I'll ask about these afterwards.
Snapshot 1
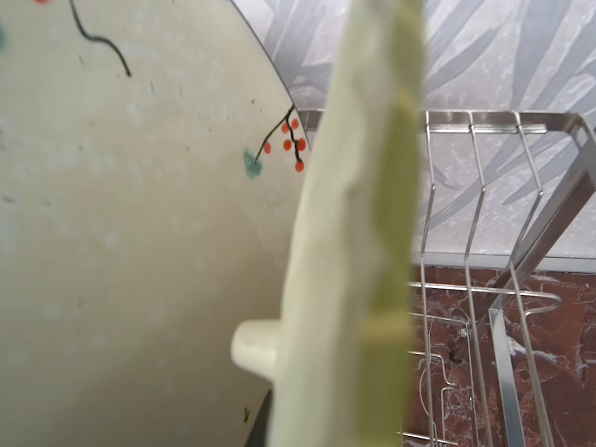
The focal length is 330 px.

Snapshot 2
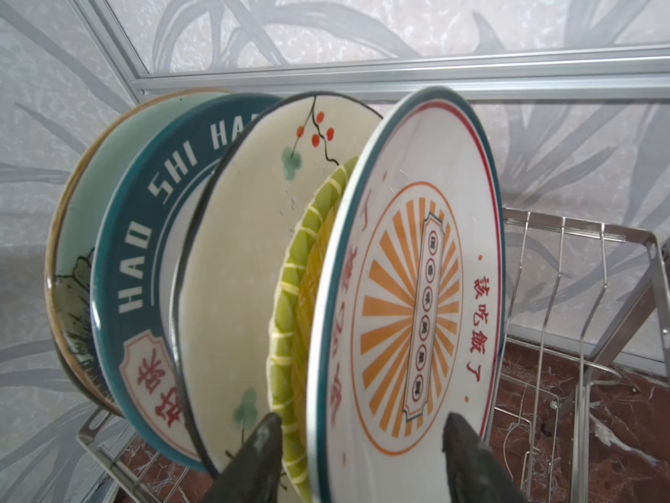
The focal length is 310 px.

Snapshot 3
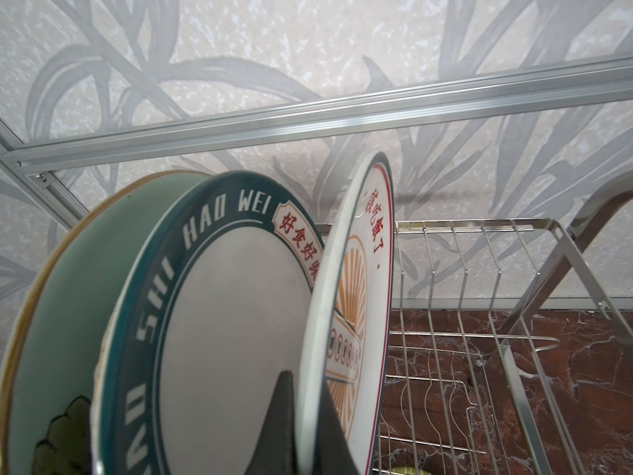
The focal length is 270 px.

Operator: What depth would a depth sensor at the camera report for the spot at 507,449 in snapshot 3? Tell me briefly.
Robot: Around 39.2 centimetres.
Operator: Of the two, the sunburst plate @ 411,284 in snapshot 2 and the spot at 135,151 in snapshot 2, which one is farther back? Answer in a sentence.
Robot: The spot at 135,151 in snapshot 2 lies farther out.
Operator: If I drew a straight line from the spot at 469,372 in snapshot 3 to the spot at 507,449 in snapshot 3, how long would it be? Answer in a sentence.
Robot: It's about 9.9 centimetres.
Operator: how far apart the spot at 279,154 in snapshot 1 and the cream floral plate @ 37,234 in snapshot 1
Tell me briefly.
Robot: Best guess: 10.4 centimetres.
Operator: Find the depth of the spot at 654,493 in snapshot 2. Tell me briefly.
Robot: Close to 33.2 centimetres.
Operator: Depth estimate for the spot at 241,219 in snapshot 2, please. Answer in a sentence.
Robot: It's roughly 11.6 centimetres from the lens.
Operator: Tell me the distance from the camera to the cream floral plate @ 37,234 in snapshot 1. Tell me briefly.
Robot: About 7.1 centimetres.
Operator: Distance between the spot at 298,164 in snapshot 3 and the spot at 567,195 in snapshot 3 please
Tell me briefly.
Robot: approx 37.9 centimetres
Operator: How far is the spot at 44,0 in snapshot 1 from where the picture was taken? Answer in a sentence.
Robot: I'd say 7.3 centimetres.
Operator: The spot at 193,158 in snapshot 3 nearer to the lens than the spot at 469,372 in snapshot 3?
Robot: Yes.
